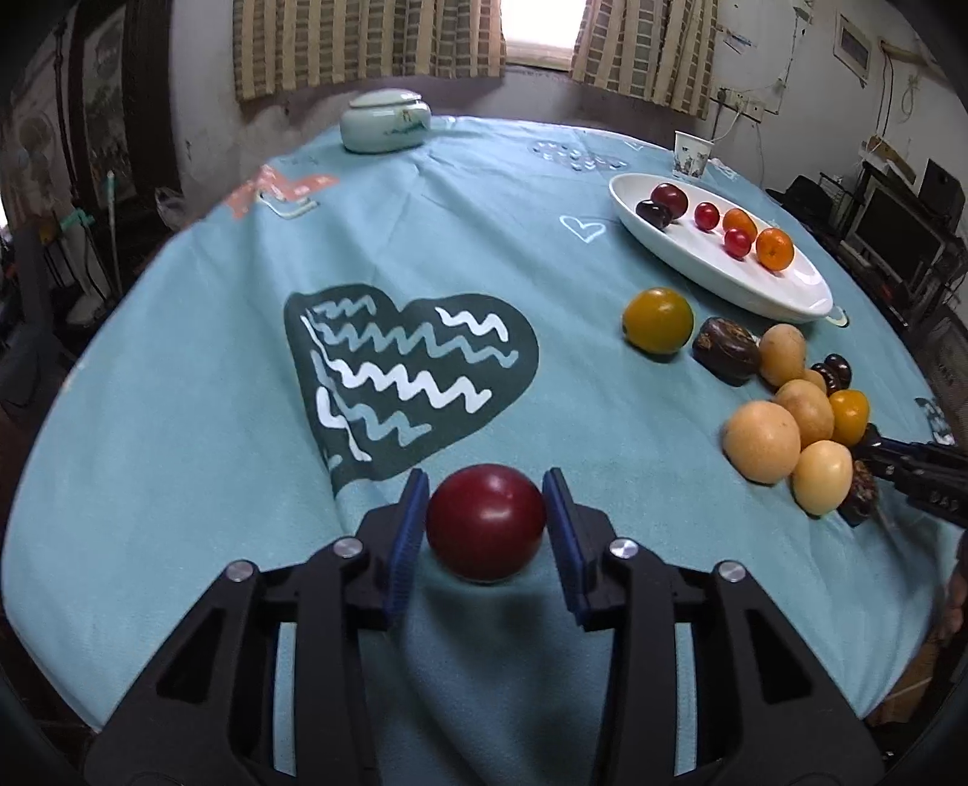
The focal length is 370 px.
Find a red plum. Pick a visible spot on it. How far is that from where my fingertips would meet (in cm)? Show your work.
Where the fingertips would meet: at (482, 480), depth ≈ 13.1 cm
Red plum: at (485, 523), depth ≈ 10.1 cm
Forward = object depth - fingertip depth = 10.1 - 13.1 = -3.0 cm
Right of the fingertips ≈ 0.1 cm
Down from the fingertips ≈ 0.5 cm
Straight-line distance = √(forward² + right² + down²) = √((-3.0)² + 0.1² + 0.5²) = 3.0 cm
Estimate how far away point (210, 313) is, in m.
0.192
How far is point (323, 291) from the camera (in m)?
0.212
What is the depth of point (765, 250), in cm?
28.5
